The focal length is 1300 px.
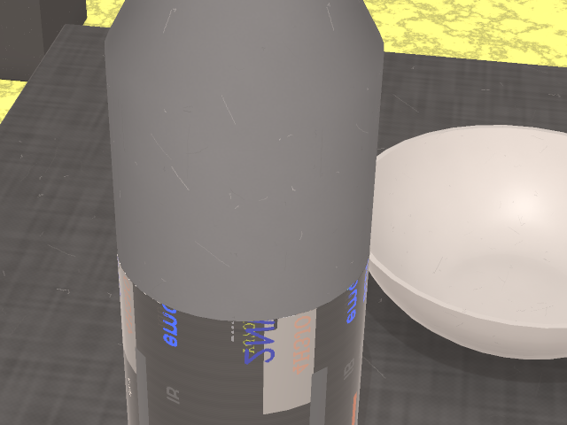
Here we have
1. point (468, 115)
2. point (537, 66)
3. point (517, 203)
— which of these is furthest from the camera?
point (537, 66)

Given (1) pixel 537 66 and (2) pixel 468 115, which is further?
(1) pixel 537 66

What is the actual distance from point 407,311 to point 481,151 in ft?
0.466

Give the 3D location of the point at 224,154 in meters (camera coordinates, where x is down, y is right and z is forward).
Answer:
(-0.017, -0.017, 0.381)

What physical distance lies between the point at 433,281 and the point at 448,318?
0.094 metres

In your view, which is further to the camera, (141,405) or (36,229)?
(36,229)

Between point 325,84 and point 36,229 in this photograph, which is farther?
point 36,229

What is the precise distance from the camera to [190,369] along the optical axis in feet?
1.418

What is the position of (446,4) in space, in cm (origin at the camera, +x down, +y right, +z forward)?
(-40.7, 32.0, 253.8)

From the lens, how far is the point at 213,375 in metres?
0.431

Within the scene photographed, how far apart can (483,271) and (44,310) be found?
232 millimetres

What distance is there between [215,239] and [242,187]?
22mm

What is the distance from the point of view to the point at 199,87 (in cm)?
37.3

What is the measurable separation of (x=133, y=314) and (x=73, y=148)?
369 millimetres

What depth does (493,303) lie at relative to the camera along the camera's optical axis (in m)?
0.670

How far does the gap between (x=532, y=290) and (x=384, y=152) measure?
106mm

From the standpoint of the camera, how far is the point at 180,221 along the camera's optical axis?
400 mm

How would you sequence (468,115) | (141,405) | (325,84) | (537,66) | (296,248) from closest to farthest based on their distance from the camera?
(325,84) → (296,248) → (141,405) → (468,115) → (537,66)

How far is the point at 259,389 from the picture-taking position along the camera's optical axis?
0.434m

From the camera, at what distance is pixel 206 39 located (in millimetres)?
371

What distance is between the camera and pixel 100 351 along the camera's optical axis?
25.15 inches

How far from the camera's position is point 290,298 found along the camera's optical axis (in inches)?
16.33

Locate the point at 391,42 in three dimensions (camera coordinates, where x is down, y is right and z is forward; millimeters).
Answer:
(-316, 199, 2401)
